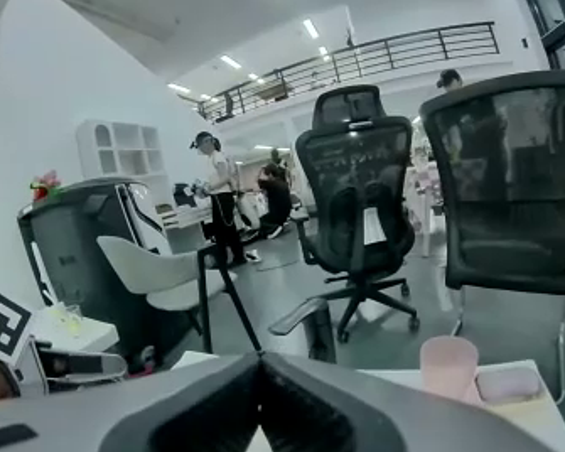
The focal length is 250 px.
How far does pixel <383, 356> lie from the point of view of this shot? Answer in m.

The depth is 1.0 meters.

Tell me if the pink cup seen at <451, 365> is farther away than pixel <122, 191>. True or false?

false

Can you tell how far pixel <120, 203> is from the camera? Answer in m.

Roughly 1.2 meters.

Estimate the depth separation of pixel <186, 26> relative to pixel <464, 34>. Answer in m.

The gap is 1.1 meters.

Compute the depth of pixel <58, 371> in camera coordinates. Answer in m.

Roughly 0.2 meters from the viewpoint.

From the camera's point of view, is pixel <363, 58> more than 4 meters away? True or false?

true

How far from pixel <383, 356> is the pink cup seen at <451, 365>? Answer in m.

About 0.9 meters.

